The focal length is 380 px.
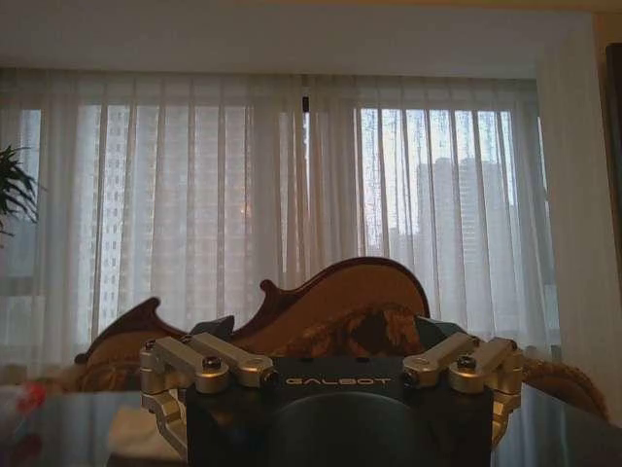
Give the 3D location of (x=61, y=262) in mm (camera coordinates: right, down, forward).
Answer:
(-1532, 159, 2341)

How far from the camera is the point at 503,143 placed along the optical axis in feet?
8.59

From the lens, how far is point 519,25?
1.84m

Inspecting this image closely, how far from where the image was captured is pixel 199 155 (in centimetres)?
246.9

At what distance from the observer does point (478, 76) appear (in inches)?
92.70

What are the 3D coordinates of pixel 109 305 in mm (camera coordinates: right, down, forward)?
(-1223, 421, 2325)

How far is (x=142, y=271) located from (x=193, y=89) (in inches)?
48.83

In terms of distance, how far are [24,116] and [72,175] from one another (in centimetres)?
50.6

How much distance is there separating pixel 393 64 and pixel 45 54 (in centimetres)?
197.1

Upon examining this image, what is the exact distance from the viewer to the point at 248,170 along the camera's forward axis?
2.48 metres

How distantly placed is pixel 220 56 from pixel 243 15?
421mm

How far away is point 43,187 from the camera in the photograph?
238.3cm

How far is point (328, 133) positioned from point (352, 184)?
0.38 m

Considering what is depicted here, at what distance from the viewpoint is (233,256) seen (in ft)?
7.93

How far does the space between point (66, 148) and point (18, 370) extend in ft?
4.58

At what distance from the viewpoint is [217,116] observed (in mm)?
2504

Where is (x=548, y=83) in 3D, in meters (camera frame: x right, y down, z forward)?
(1.313, -0.838, 2.053)

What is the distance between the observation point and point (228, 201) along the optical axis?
245.3 centimetres

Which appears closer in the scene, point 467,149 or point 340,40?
point 340,40
